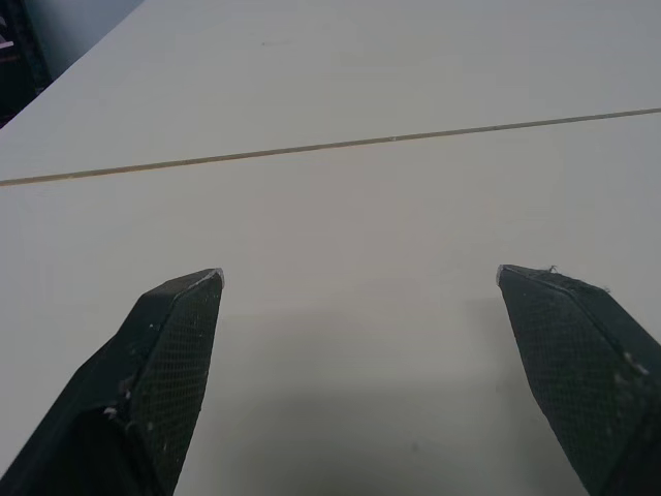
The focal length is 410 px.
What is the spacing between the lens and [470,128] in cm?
20.7

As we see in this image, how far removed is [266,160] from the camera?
207mm

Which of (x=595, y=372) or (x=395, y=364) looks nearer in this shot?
(x=595, y=372)

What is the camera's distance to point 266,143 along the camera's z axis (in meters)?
0.22

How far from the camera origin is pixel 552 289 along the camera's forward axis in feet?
0.25

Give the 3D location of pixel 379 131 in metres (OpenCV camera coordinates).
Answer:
(0.025, -0.062, 0.215)

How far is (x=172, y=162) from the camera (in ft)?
0.69

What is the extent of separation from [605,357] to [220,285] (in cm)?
7.9

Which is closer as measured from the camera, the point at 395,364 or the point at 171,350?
the point at 171,350

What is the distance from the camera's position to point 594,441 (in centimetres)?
6.5

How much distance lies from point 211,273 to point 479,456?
0.241 feet

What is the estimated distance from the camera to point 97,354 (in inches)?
2.52

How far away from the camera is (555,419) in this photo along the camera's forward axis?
0.07m

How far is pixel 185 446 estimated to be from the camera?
0.239 feet

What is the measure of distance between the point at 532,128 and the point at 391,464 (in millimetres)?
175

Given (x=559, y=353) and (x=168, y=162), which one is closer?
(x=559, y=353)

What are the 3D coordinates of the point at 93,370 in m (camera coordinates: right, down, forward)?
(-0.036, 0.018, 0.061)

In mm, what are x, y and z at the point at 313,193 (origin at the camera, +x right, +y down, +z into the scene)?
(-8, -25, 184)

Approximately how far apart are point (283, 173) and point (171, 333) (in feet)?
0.46

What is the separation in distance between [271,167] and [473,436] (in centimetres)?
15.1

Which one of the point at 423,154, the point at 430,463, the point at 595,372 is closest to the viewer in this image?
the point at 595,372

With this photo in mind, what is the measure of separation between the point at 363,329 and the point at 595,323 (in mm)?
66

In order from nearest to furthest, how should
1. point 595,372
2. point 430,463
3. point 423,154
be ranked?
point 595,372 < point 430,463 < point 423,154
